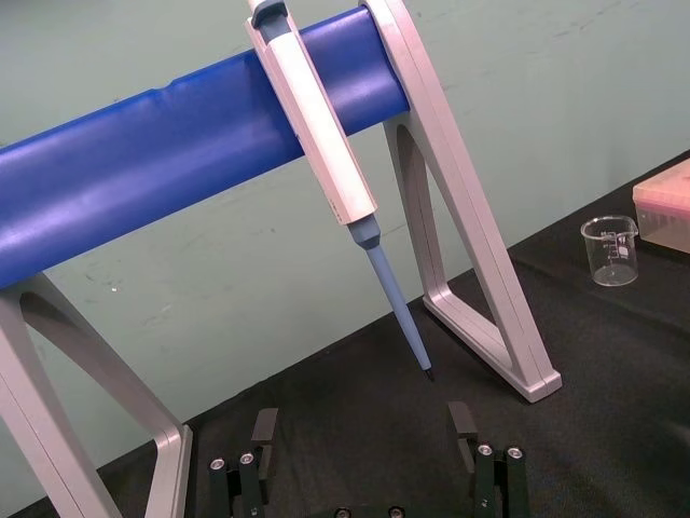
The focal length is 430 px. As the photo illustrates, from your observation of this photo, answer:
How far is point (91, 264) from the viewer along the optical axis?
23.52 inches

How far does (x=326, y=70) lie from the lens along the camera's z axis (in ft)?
0.820

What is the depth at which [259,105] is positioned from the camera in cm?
25.2

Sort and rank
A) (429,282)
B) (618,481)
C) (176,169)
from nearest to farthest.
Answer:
(618,481) < (176,169) < (429,282)

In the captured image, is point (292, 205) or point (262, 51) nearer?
point (262, 51)

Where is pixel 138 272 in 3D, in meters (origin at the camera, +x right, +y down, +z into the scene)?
(-0.304, 0.019, 0.615)

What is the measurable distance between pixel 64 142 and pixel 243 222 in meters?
0.399

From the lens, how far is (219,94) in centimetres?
24.7

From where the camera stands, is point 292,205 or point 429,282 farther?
point 292,205

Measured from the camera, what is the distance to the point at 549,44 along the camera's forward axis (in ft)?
2.300

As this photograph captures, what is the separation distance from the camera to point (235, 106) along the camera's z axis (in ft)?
0.817

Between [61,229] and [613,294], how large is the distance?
37.5 cm

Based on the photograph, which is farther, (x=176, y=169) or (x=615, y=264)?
(x=615, y=264)

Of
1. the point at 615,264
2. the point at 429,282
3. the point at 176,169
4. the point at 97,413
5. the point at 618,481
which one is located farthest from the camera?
the point at 97,413

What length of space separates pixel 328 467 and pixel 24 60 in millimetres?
587

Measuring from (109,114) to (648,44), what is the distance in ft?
2.940

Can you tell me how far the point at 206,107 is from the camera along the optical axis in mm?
246

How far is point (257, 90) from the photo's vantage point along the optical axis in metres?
0.251

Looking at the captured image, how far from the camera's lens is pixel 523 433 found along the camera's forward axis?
9.88 inches

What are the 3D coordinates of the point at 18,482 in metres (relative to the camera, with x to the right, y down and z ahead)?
(-0.516, 0.350, 0.665)

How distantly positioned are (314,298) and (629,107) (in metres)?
0.676

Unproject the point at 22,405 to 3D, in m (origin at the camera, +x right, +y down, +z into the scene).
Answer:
(-0.184, 0.082, 0.239)

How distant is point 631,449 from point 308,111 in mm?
240
